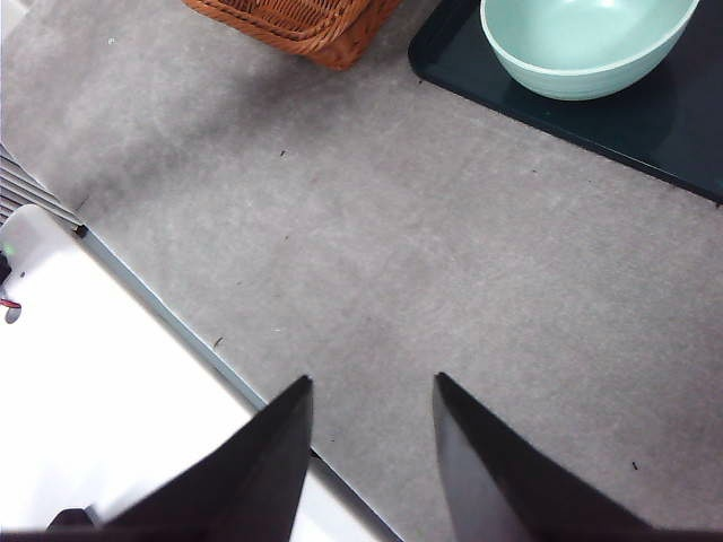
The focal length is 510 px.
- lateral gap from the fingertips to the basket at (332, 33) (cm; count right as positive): -2.6
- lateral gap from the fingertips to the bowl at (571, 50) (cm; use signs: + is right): 13.5
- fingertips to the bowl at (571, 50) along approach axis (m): 0.271
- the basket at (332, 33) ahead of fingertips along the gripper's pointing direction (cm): 28.4
